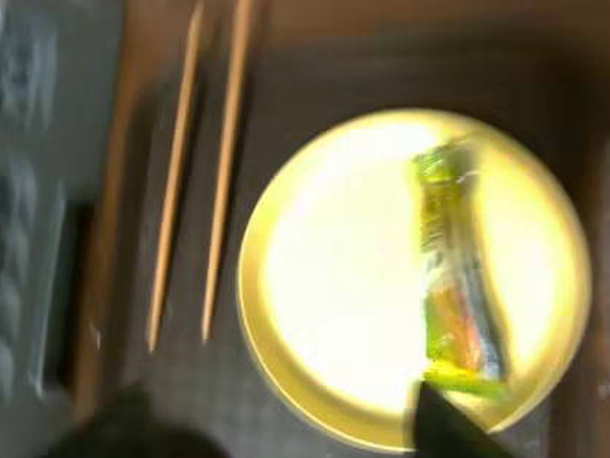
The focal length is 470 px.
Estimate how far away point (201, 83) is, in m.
0.34
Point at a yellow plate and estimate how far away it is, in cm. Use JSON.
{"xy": [330, 288], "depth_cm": 28.8}
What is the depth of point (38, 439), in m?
0.34
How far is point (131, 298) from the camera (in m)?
0.34
